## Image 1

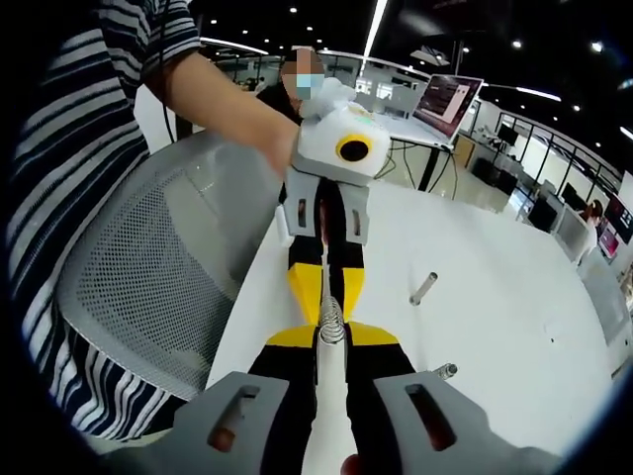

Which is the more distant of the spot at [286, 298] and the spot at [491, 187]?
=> spot at [491, 187]
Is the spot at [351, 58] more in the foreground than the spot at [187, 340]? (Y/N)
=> N.
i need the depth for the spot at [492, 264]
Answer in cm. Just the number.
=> 35
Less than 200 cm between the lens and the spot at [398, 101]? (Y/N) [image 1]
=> N.
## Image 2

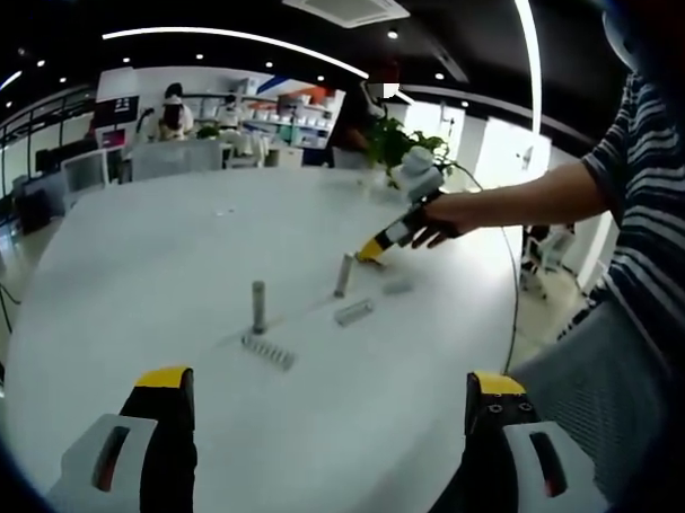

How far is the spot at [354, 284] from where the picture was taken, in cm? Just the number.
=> 34
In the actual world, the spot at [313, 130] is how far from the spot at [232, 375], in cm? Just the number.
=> 507
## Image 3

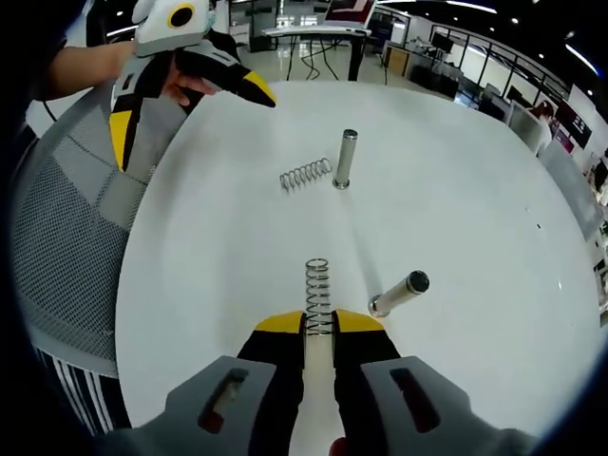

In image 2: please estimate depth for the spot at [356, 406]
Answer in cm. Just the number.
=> 17
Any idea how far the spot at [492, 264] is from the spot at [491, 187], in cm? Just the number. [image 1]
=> 449
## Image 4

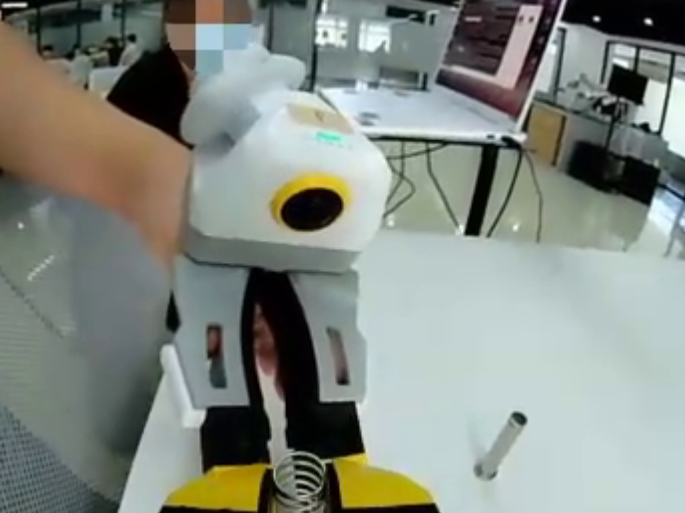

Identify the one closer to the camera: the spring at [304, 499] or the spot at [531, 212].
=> spring at [304, 499]
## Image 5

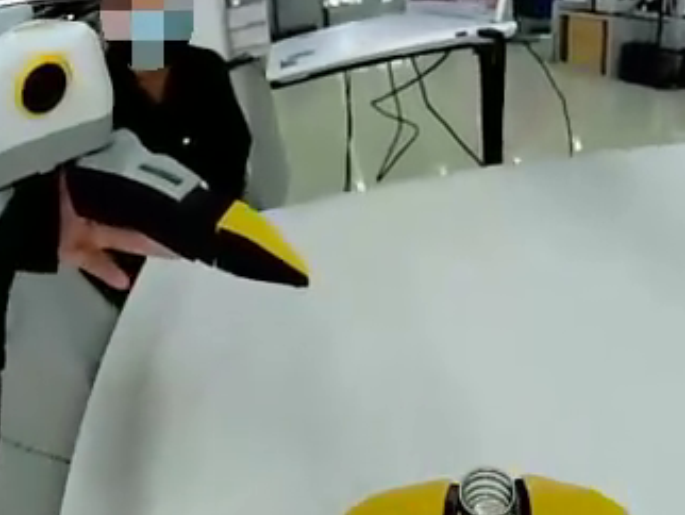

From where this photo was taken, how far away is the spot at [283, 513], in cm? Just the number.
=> 18
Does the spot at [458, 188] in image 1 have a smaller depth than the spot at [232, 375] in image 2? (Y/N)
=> N.
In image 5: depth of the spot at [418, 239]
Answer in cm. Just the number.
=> 36
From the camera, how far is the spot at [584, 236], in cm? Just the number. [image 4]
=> 278
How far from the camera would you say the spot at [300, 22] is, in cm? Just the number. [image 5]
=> 461
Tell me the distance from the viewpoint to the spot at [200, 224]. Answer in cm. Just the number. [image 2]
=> 42
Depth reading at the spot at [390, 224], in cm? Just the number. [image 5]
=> 39
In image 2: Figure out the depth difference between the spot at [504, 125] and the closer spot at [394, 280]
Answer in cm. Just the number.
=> 306
